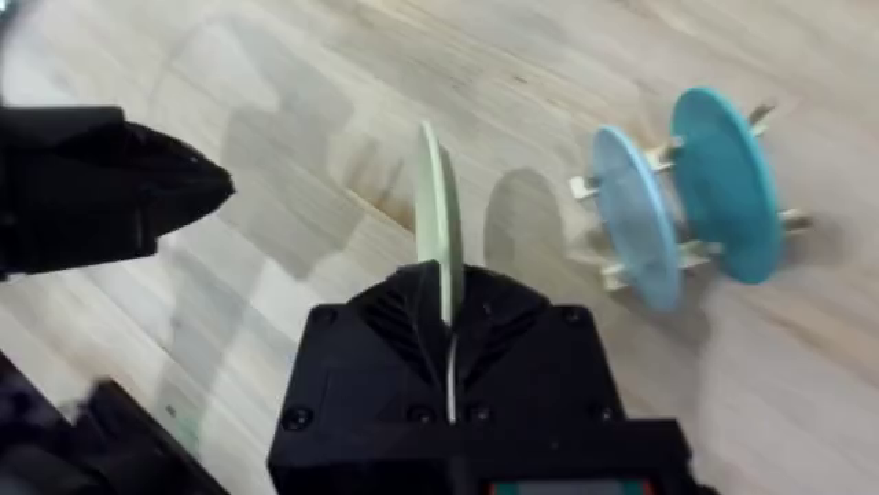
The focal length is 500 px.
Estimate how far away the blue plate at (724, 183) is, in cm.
26.6
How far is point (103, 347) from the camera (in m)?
0.497
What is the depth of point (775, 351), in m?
0.332
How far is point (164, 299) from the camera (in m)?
0.478
